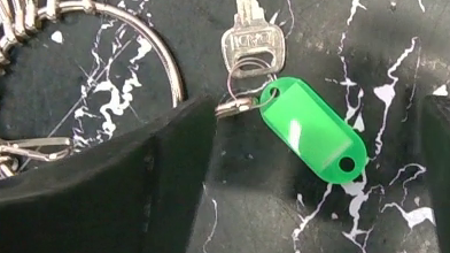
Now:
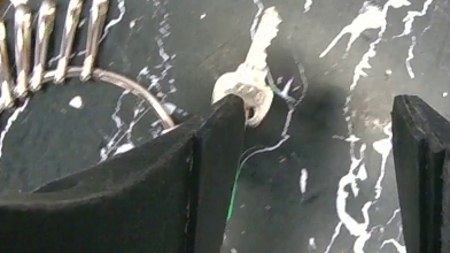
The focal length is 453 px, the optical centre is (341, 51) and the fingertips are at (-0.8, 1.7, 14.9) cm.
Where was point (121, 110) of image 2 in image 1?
[99, 46]
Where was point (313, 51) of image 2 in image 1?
out of view
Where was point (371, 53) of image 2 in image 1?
out of view
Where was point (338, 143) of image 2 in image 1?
[331, 86]
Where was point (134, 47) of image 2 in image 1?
out of view
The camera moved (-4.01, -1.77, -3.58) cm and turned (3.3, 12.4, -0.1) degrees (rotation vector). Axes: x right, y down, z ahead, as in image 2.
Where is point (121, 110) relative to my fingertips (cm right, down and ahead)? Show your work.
Same point in image 1: (99, 46)
Lens distortion: small
With the camera's turn undone = (99, 46) rotated by (-3.3, -12.4, 0.1) degrees = (-46, 73)
Disparity in x = -46 - 121 = -167 px
Pixels from centre = -46 - 341 = -387 px
Depth = (focal length * move right - pixels from centre * move ahead) / disparity = (453 * (-4.01) - (-387) * (-3.58)) / (-167) = (-1816.53 - 1385.46) / (-167) = -3201.99 / (-167) = 19.2 cm
Right of the camera = (x - centre x) * depth / focal length = (121 - 341) * 19.2 / 453 = -9.3 cm
Down from the camera = (y - centre y) * depth / focal length = (110 - 51) * 19.2 / 453 = 2.5 cm
Offset = (right, down, depth) - fingertips = (-9.3, 2.5, 19.2) - (-0.8, 1.7, 14.9) = (-8.5, 0.8, 4.3) cm
Is that point where the fingertips would close? no
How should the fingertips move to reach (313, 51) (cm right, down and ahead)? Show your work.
Same point in image 1: out of view, so can't triangulate
Depth by eye: about 20.7 cm
Right of the camera = (x - centre x) * depth / focal length = (313 - 341) * 20.7 / 453 = -1.3 cm
Down from the camera = (y - centre y) * depth / focal length = (51 - 51) * 20.7 / 453 = 0.0 cm
Offset = (right, down, depth) - fingertips = (-1.3, 0.0, 20.7) - (-0.8, 1.7, 14.9) = (-0.5, -1.7, 5.8) cm
Is that point where the fingertips would close? no
